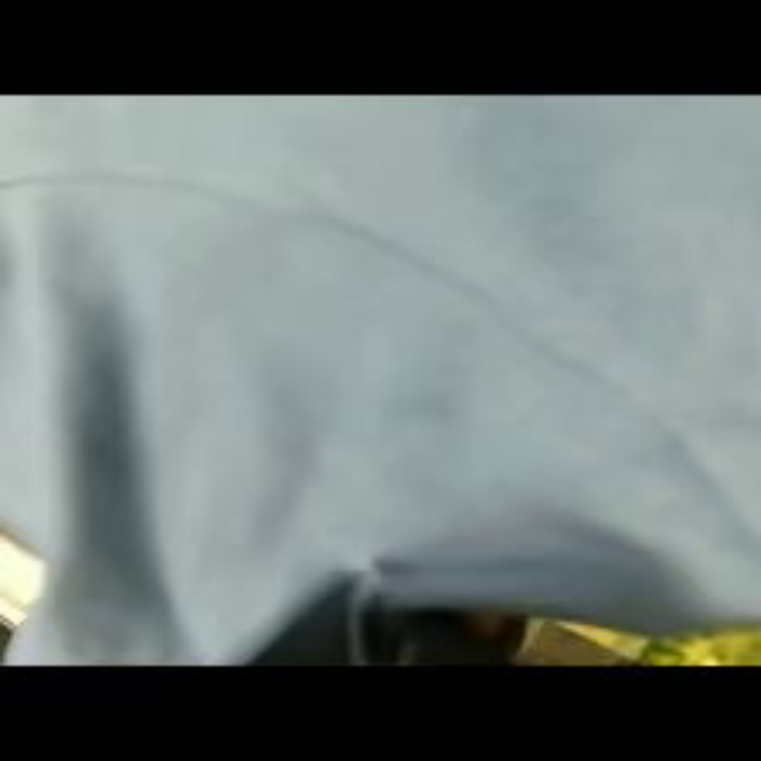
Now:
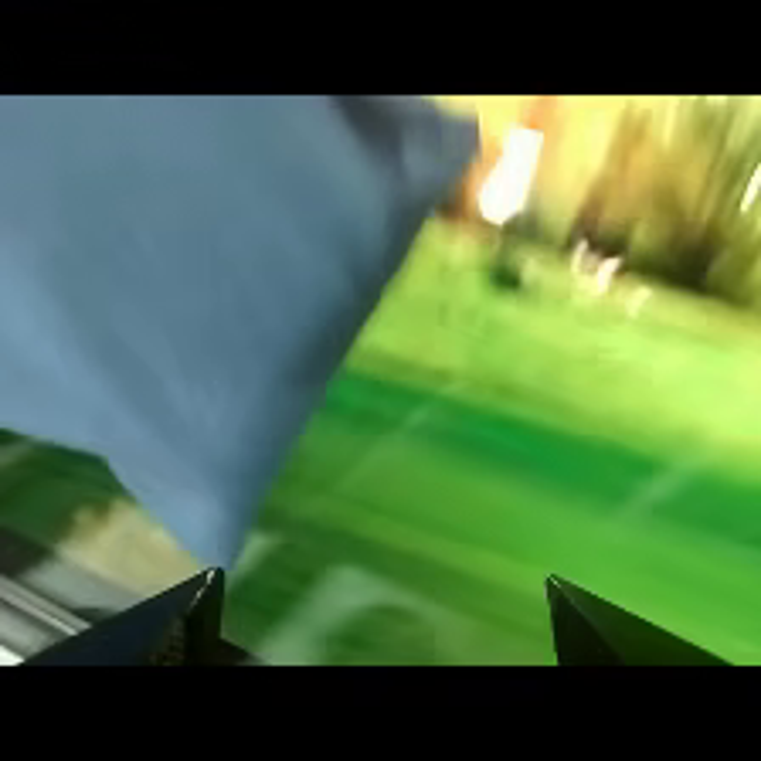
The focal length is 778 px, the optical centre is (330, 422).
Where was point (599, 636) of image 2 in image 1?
on the gripper
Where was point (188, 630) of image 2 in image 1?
on the gripper
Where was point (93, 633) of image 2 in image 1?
on the gripper
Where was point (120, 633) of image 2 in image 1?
on the gripper
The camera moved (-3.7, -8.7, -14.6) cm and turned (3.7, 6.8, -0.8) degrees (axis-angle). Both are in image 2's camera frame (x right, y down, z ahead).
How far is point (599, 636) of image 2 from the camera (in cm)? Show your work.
Match in image 1: it moves with the camera, so can't triangulate
Depth by eye: about 15.7 cm
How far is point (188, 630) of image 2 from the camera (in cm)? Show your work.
Match in image 1: it moves with the camera, so can't triangulate
Depth by eye: about 16.9 cm
